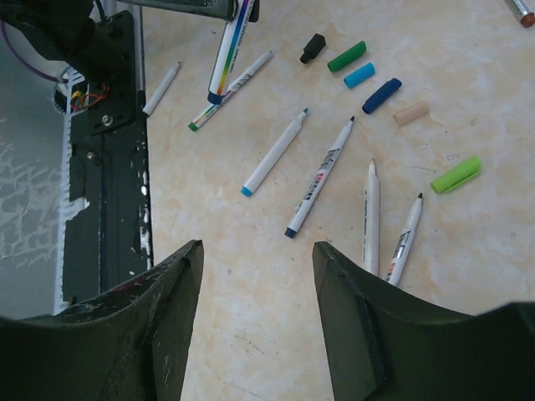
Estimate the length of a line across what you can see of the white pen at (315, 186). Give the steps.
Actual size ≈ 13.5 cm
Opposite edges: (288, 236), (354, 116)
Size in the image = √((354 - 288)² + (236 - 116)²) = 137 px
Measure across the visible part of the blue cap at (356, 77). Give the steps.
Actual size ≈ 3.2 cm
Opposite edges: (346, 84), (374, 67)
Size in the image = √((374 - 346)² + (84 - 67)²) = 33 px
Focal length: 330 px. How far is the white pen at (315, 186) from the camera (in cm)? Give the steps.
Distance = focal length × actual size / size in the image = 330 × 13.5 / 137 = 32.5 cm
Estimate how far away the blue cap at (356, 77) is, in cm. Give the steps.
Distance = focal length × actual size / size in the image = 330 × 3.2 / 33 = 32.0 cm
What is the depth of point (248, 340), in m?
0.30
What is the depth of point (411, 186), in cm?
29.1
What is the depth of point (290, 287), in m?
0.30
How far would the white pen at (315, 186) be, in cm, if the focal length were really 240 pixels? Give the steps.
Distance = focal length × actual size / size in the image = 240 × 13.5 / 137 = 23.6 cm
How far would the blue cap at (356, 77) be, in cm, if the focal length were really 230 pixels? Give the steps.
Distance = focal length × actual size / size in the image = 230 × 3.2 / 33 = 22.3 cm
